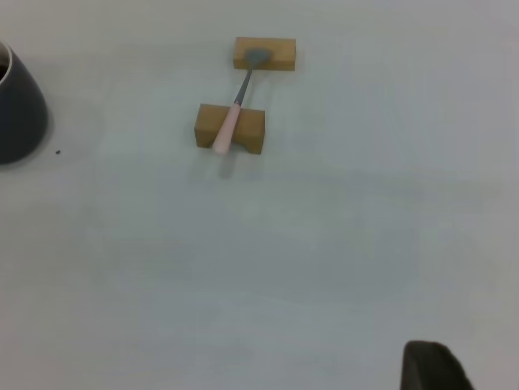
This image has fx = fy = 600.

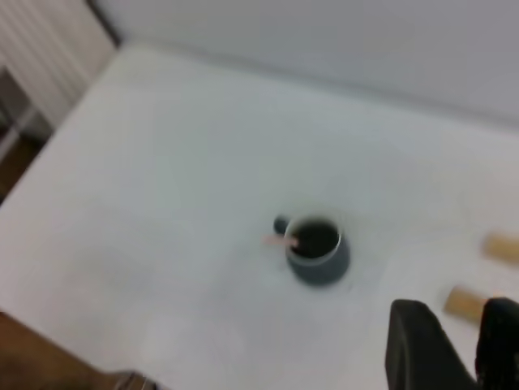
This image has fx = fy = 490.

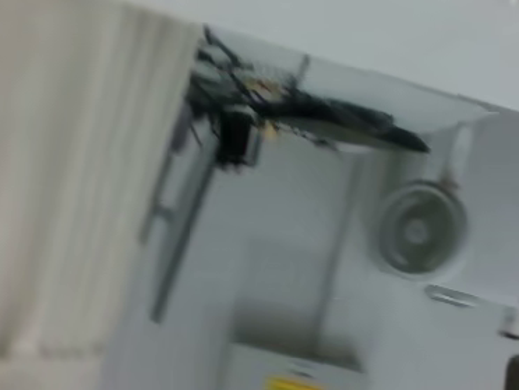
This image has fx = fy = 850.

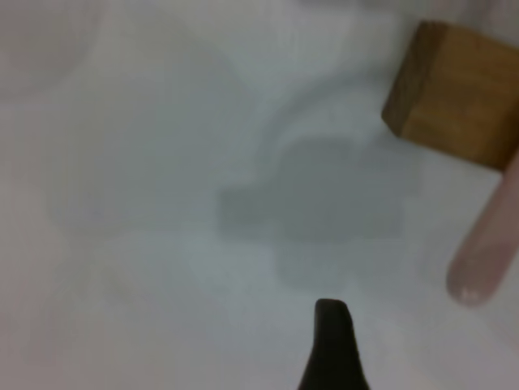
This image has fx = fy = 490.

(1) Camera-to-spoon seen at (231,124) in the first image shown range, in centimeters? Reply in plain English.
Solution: The picture puts the spoon seen at (231,124) in the first image shown at a depth of 53 cm.
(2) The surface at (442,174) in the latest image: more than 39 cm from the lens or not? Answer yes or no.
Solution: no
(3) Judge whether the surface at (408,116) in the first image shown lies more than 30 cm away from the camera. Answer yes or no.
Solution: yes
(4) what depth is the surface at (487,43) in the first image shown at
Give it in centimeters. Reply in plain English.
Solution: The distance from the camera to the surface at (487,43) in the first image shown comes out to 62 cm.
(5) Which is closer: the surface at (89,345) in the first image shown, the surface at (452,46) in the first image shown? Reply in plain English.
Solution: In the depth comparison of the surface at (89,345) in the first image shown and the surface at (452,46) in the first image shown, the closer one is the surface at (89,345) in the first image shown.
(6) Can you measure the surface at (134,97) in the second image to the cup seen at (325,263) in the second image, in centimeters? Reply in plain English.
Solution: Measured point to point, the surface at (134,97) in the second image and the cup seen at (325,263) in the second image are 55 cm apart.
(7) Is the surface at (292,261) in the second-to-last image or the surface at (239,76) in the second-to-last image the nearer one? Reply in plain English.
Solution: Comparing how far the surface at (292,261) in the second-to-last image and the surface at (239,76) in the second-to-last image are from the camera, the nearer is the surface at (239,76) in the second-to-last image.
